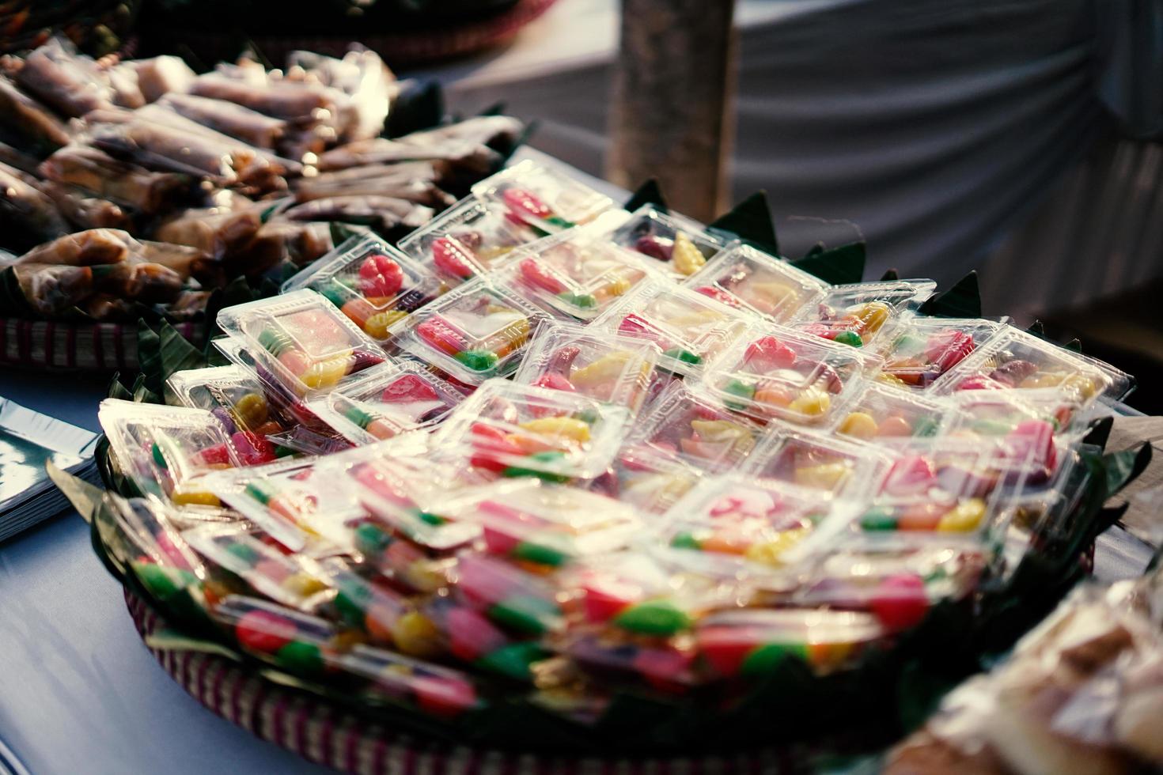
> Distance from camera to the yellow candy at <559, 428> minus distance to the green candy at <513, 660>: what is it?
4.0 inches.
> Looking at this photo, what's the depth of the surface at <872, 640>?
24.4 inches.
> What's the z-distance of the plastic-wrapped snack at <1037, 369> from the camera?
30.6 inches.
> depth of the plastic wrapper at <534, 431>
28.1 inches.
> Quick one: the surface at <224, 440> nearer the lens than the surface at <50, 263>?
Yes.
